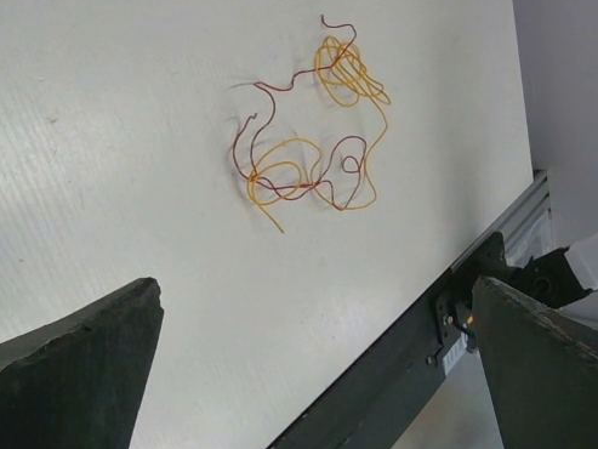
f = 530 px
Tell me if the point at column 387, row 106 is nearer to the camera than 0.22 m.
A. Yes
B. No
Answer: B
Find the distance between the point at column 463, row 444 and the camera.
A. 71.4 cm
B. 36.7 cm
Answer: A
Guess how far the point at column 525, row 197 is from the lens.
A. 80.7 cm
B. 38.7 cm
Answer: A
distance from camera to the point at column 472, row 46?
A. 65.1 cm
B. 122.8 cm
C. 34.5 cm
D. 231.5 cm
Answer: A
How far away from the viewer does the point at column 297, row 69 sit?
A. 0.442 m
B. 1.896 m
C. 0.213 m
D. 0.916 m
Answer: A
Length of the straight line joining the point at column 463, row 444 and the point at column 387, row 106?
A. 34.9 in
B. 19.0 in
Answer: B
